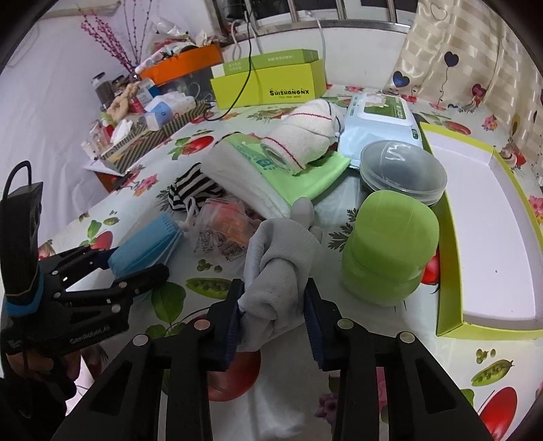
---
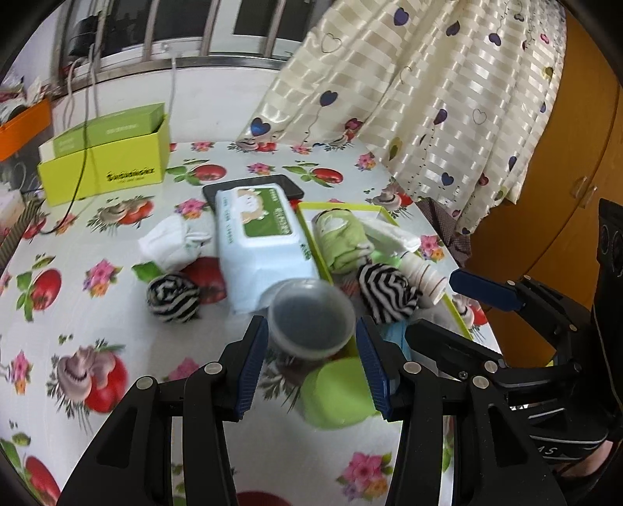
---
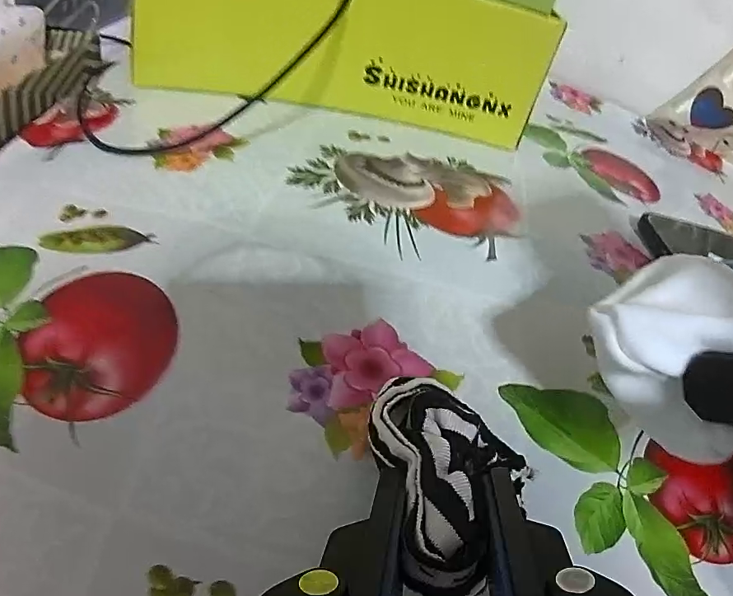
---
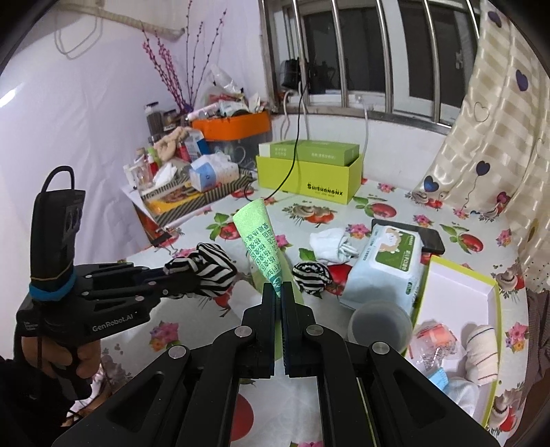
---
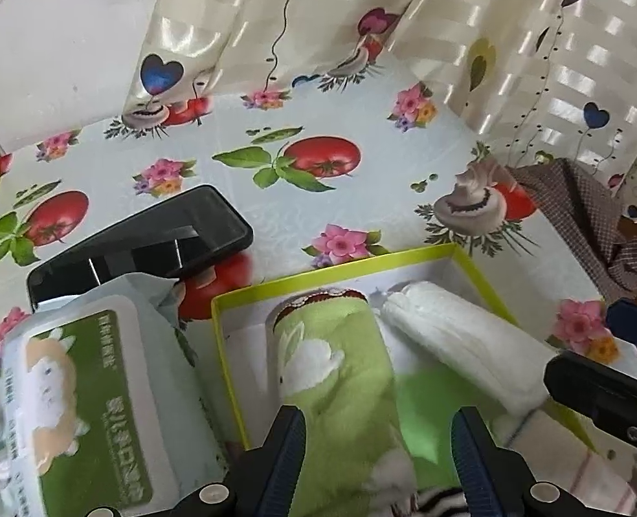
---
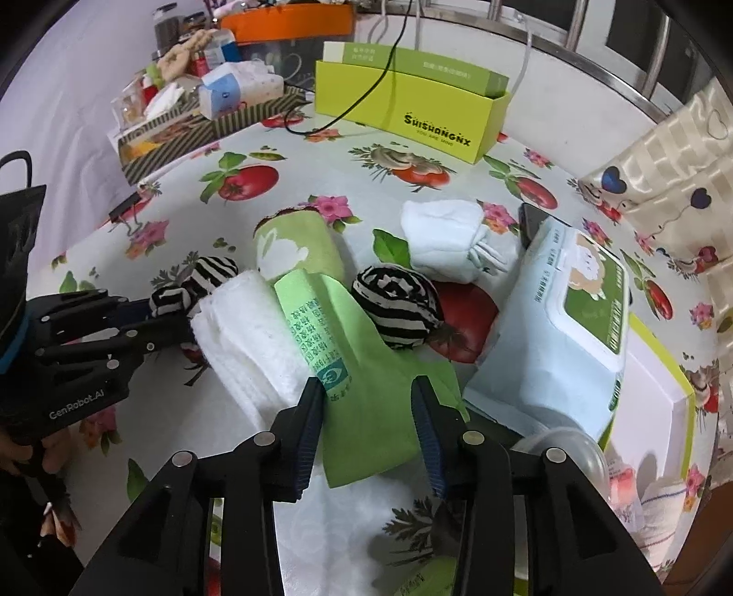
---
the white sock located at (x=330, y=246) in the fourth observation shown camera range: 32 cm
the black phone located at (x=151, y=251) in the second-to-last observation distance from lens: 26 cm
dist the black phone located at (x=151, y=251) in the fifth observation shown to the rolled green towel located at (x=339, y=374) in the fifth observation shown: 16 cm
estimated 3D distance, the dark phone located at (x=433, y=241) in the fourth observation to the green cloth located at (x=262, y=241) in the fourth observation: 39 cm
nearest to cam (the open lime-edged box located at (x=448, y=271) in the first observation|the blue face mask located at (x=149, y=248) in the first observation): the open lime-edged box
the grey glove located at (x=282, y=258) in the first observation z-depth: 11 cm
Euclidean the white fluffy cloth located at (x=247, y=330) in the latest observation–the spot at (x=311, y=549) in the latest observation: 12 cm
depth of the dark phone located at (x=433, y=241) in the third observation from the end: 34 cm
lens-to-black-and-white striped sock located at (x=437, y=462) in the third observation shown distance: 11 cm
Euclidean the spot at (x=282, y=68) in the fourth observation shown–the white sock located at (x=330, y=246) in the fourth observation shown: 68 cm
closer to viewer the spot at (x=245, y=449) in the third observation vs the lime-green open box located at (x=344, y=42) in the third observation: the spot at (x=245, y=449) in the third observation
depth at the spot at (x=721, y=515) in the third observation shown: 15 cm
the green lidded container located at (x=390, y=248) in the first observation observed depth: 9 cm
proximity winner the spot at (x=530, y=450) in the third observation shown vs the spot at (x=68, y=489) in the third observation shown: the spot at (x=68, y=489) in the third observation shown
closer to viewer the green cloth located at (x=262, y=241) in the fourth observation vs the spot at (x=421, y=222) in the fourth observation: the green cloth located at (x=262, y=241) in the fourth observation
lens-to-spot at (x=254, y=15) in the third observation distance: 27 cm
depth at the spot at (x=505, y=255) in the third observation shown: 24 cm
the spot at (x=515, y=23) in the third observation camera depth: 26 cm
